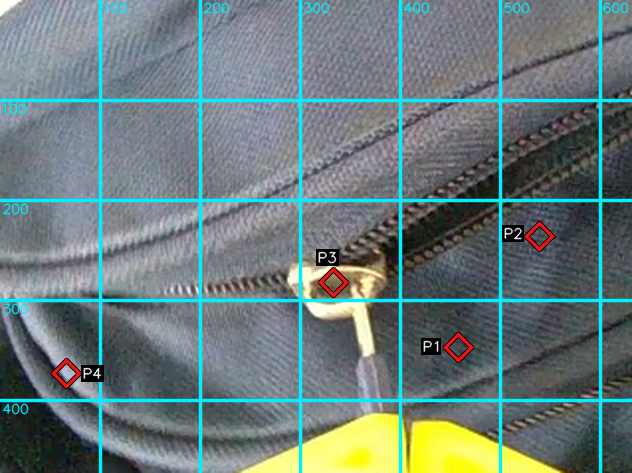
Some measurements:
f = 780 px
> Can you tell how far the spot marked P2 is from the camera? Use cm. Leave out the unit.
14.0
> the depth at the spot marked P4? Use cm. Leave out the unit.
15.2
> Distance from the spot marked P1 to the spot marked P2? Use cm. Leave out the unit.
2.5
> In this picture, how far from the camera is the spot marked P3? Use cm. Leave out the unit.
13.1
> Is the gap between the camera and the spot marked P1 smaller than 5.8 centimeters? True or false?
False
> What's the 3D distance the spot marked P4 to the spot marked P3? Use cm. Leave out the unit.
5.6
